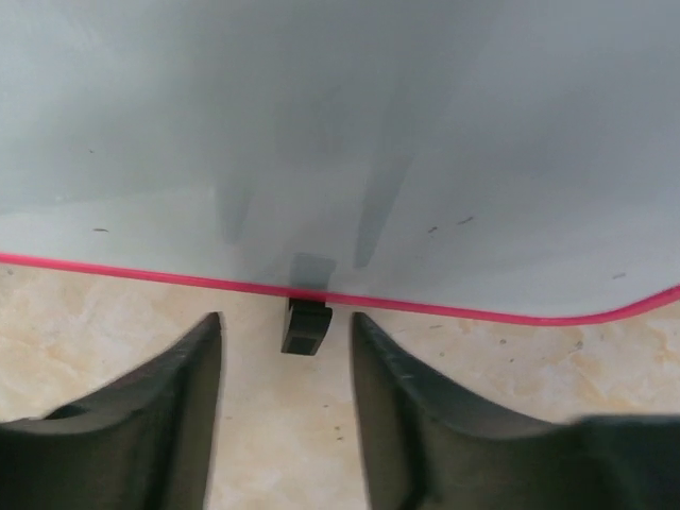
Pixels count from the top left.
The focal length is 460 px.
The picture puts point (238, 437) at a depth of 20 cm.
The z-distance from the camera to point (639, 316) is 20 cm.
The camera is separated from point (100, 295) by 18 cm.
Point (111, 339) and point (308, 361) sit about 8 cm from each other.
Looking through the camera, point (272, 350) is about 19 cm away.
